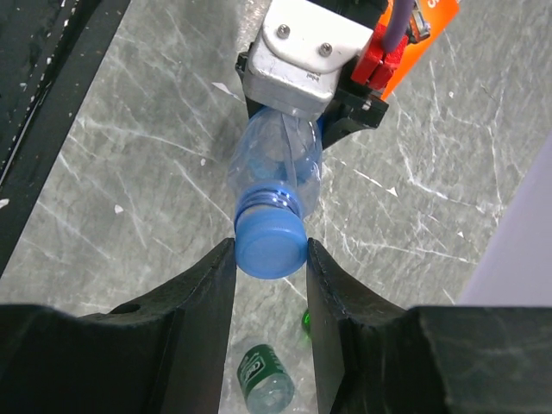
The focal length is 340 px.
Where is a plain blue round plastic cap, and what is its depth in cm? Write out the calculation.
Location: (271, 236)
Endpoints: (235, 243), (306, 243)
Span in pixels = 306 - 235 = 71 px
Physical span ~ 2.9 cm
Depth = focal length * physical span / span in pixels = 340 * 2.9 / 71 = 13.9 cm
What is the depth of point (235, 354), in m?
0.483
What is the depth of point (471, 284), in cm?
67.0
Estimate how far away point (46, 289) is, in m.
0.363
